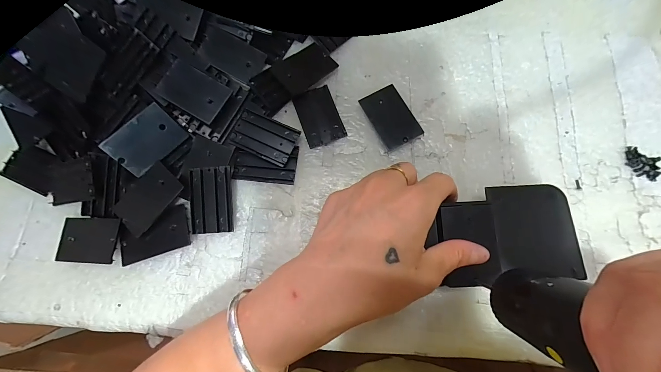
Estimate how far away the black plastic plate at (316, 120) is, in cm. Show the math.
Edges: (308, 90), (329, 143)
Physical size ≈ 5.2 cm
Apparent size = sqrt((329 - 308)^2 + (143 - 90)^2) = 57 px
Focal length ≈ 280 px
Depth = focal length * physical size / apparent size = 280 * 5.2 / 57 = 25.5 cm
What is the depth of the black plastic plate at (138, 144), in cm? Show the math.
Edges: (117, 161), (172, 118)
Physical size ≈ 5.8 cm
Apparent size = sqrt((172 - 117)^2 + (161 - 118)^2) = 70 px
Depth = focal length * physical size / apparent size = 280 * 5.8 / 70 = 23.2 cm
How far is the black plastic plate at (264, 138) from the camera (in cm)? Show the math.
Edges: (235, 123), (293, 150)
Physical size ≈ 5.6 cm
Apparent size = sqrt((293 - 235)^2 + (150 - 123)^2) = 64 px
Depth = focal length * physical size / apparent size = 280 * 5.6 / 64 = 24.5 cm
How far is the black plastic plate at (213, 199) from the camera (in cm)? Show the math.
Edges: (209, 167), (214, 233)
Physical size ≈ 5.5 cm
Apparent size = sqrt((214 - 209)^2 + (233 - 167)^2) = 66 px
Depth = focal length * physical size / apparent size = 280 * 5.5 / 66 = 23.3 cm
